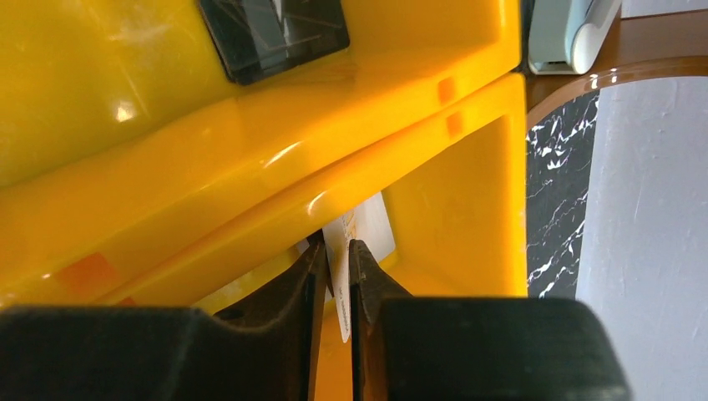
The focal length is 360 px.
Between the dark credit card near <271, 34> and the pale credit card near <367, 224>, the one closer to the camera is the dark credit card.
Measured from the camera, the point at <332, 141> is 7.9 centimeters away.
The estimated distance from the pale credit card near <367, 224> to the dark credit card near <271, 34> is 10.1 centimeters.
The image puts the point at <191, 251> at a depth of 6.7 centimeters.
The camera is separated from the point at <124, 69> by 11.3 centimeters.
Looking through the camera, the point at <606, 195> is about 38.0 centimeters away.
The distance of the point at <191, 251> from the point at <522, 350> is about 5.8 centimeters.
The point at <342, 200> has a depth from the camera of 8.3 centimeters.
